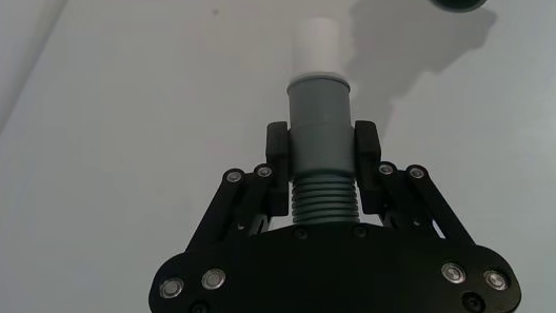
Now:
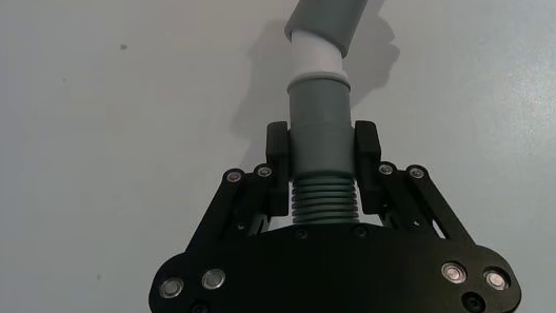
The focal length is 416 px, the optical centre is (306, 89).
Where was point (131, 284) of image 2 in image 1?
hidden
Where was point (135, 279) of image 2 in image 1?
hidden
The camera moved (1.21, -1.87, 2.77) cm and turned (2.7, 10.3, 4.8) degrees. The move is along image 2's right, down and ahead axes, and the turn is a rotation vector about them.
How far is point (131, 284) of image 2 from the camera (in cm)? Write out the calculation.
Same point in image 1: hidden, so can't triangulate
Estimated depth ≈ 22.5 cm
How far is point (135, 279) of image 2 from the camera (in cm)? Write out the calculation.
Same point in image 1: hidden, so can't triangulate
Estimated depth ≈ 22.6 cm
